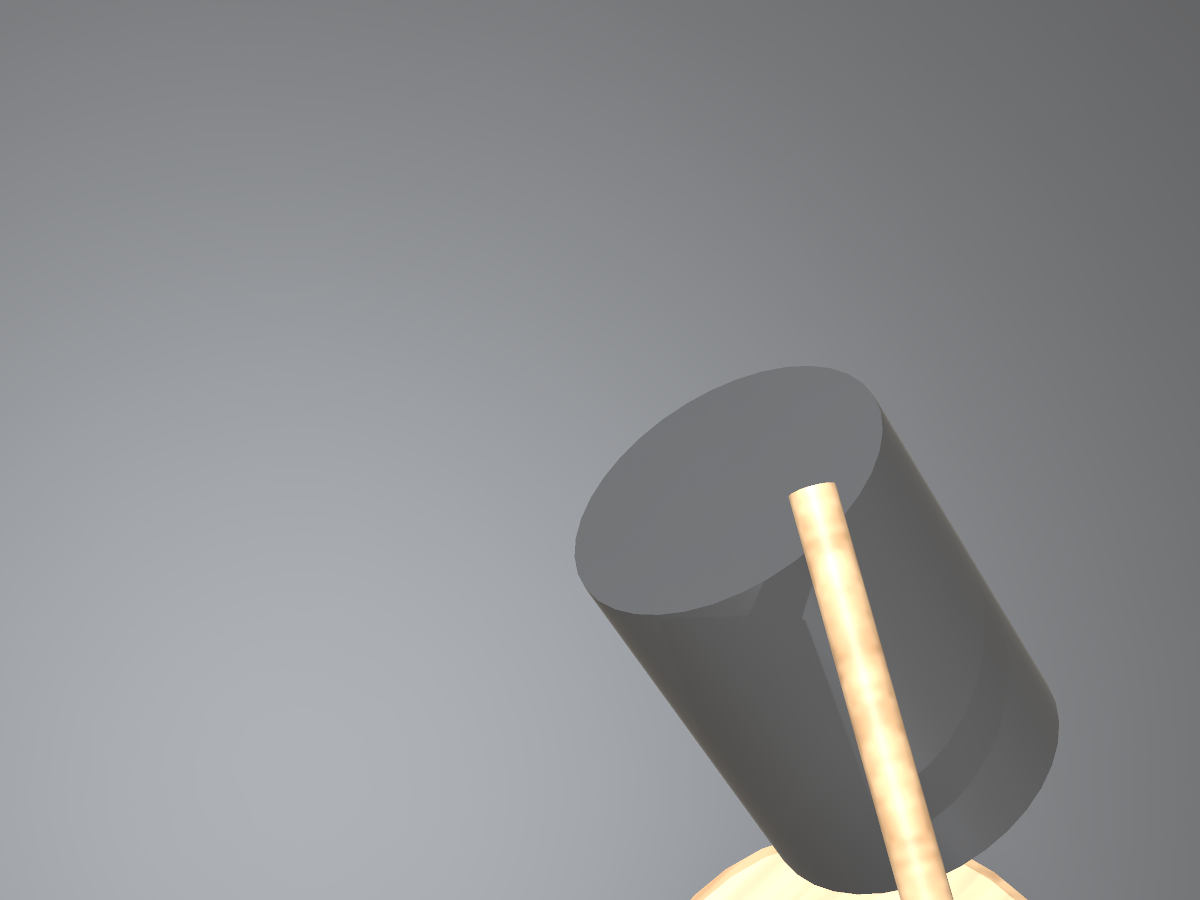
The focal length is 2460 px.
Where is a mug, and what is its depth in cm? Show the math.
Pixel: (760, 634)
Endpoints: (686, 726), (961, 542)
Apparent span = √((961 − 686)² + (726 − 542)²) = 331 px
True span ≈ 7.3 cm
Distance = focal length × true span ÷ apparent span = 2460 × 7.3 ÷ 331 = 54.3 cm
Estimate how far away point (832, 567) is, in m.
0.488
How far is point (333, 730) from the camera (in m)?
0.730
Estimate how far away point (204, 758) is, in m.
0.728
